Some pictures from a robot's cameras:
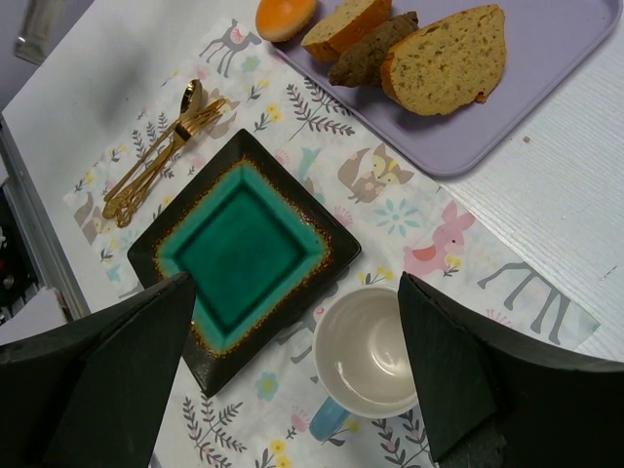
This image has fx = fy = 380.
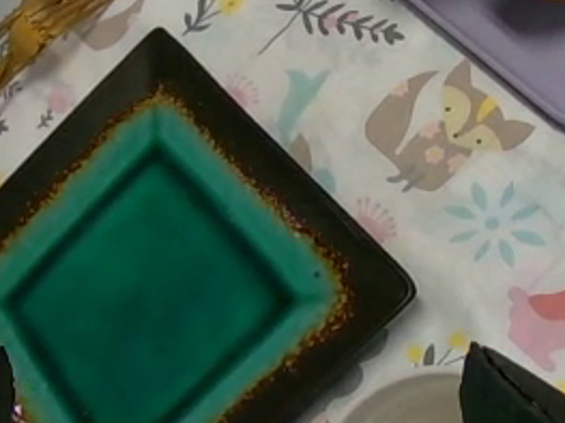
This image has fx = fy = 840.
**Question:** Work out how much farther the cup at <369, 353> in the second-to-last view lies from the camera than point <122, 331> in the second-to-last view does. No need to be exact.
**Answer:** About 8 inches further away.

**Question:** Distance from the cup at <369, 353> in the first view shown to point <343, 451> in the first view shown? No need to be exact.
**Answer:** It's about 4 inches.

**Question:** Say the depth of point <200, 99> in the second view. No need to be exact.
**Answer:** I'd say 17 inches.

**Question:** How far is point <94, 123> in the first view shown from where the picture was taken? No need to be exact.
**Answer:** Looks like 23 inches.

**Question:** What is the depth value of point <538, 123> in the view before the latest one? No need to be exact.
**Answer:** 13 inches, roughly.

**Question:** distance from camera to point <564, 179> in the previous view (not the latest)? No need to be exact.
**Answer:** About 12 inches.

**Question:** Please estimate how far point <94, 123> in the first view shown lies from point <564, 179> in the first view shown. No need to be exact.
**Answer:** Around 24 inches.

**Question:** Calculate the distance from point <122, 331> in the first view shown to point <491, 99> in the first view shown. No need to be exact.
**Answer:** About 15 inches, straight-line.

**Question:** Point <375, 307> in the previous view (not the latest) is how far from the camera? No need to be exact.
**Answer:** It's 11 inches away.

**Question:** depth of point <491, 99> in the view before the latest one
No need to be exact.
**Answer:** Depth: 14 inches.

